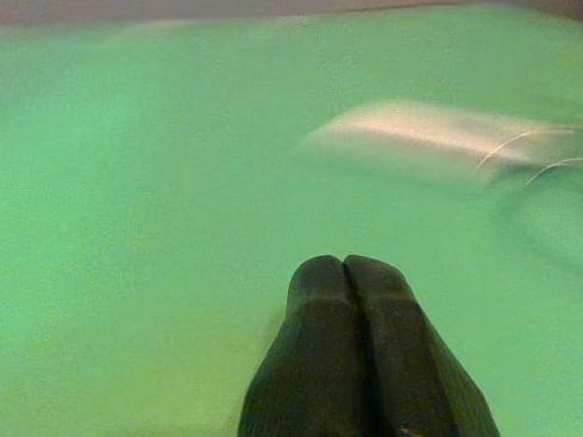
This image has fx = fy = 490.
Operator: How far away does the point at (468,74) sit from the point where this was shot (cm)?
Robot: ~38 centimeters
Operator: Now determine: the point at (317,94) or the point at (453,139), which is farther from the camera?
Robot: The point at (317,94)
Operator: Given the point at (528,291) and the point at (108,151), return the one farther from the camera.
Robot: The point at (108,151)
